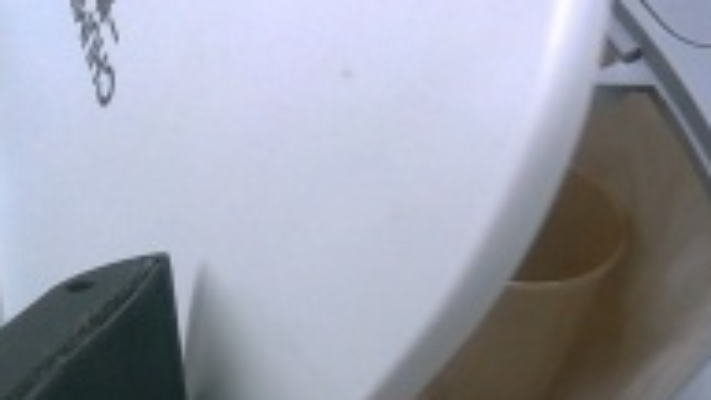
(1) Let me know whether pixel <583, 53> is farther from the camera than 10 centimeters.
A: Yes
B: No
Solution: B
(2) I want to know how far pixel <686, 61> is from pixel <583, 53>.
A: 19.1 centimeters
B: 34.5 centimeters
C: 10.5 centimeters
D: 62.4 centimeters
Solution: C
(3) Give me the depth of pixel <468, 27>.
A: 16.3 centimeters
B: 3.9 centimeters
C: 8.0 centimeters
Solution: C
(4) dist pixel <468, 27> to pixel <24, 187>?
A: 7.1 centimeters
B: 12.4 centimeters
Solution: B
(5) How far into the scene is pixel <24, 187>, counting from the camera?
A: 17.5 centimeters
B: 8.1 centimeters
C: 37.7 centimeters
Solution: A
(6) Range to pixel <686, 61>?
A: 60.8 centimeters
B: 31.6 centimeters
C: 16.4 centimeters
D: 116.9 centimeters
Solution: C
